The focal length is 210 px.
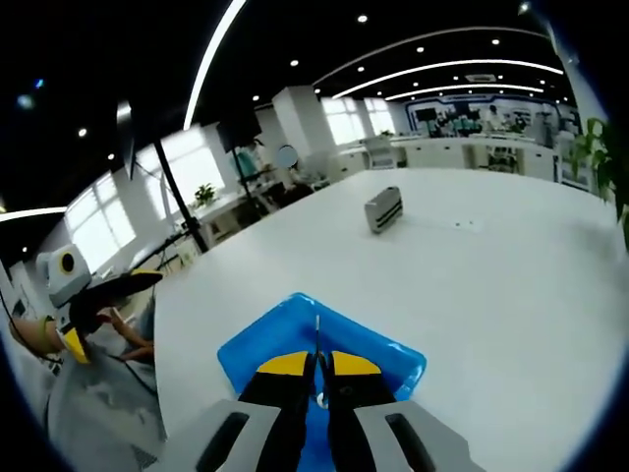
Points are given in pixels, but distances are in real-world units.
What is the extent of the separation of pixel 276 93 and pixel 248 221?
3.208m

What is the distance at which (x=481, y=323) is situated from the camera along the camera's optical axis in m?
0.168

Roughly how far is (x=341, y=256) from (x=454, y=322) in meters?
0.238

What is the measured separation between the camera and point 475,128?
3.042m

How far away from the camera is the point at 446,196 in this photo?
0.487m

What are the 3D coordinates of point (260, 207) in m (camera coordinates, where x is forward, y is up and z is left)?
(2.328, 0.507, 0.657)

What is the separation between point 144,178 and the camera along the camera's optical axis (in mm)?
2862

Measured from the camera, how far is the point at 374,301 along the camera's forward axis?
0.858 ft

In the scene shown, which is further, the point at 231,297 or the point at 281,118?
the point at 281,118

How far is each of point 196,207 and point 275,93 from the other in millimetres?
2993

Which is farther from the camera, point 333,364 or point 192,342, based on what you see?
point 192,342

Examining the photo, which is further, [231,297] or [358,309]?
[231,297]

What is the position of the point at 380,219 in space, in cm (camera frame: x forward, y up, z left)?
(40.3, 6.4, -12.8)

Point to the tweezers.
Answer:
(317,338)

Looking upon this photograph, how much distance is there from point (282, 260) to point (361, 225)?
0.649 feet

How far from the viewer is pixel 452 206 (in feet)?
1.389

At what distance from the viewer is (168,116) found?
2450 millimetres

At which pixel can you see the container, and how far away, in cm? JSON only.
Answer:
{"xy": [264, 338], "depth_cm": 21.7}

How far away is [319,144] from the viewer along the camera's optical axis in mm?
3808
